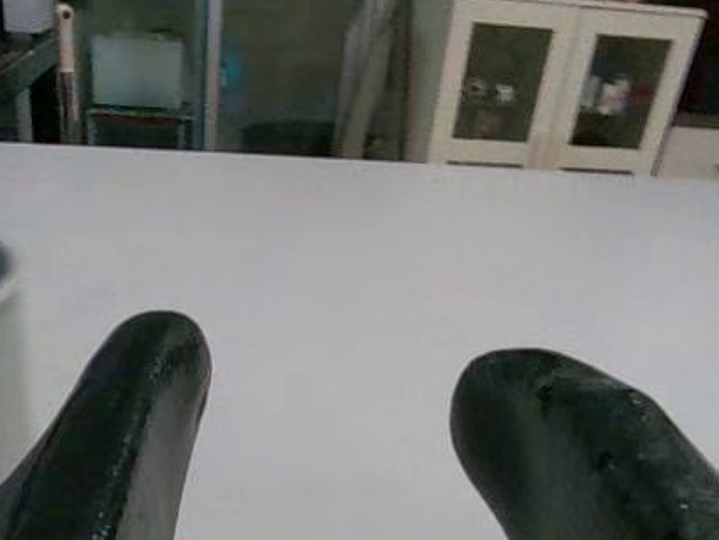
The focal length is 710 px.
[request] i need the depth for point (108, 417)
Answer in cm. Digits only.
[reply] 6.8
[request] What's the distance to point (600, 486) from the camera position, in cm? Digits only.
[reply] 6.9
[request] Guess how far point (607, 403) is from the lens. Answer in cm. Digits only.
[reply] 7.7
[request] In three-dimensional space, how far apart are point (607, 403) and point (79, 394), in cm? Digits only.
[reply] 5.6
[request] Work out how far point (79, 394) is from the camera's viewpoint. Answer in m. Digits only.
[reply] 0.072
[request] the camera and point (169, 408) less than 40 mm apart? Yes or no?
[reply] No.
